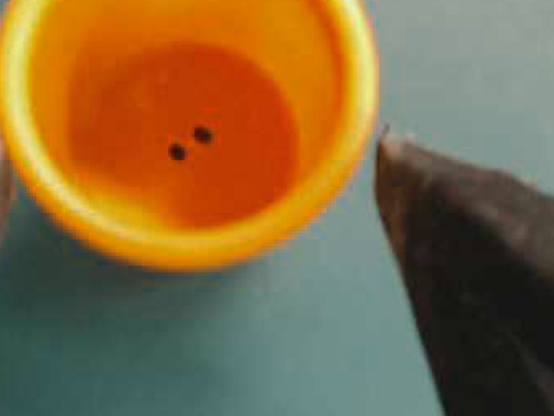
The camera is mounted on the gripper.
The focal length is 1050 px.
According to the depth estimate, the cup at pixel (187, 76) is 18 cm from the camera.
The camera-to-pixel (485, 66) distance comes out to 21 cm.
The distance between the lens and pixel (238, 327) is 20 cm.
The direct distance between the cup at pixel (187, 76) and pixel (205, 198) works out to 2 cm.
